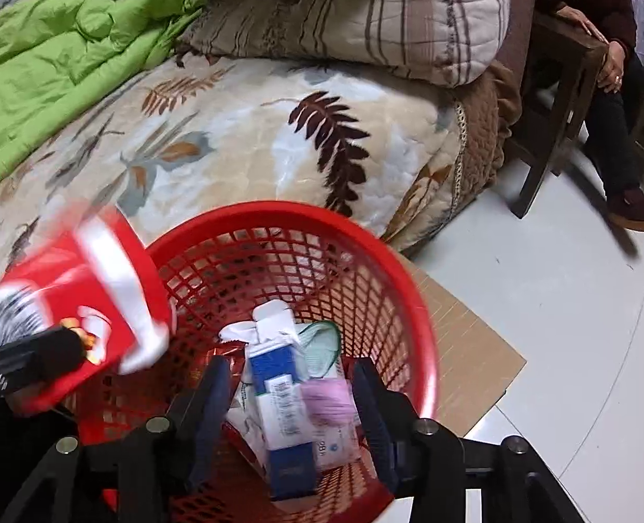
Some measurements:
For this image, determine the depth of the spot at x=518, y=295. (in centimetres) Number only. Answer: 58
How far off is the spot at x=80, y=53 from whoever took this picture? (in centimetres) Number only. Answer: 44
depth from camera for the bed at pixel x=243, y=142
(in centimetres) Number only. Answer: 26
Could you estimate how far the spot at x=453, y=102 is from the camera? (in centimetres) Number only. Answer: 30
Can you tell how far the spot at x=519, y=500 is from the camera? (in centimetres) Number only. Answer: 4
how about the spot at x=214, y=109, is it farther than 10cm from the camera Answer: Yes.
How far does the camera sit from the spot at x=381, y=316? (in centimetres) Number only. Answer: 17
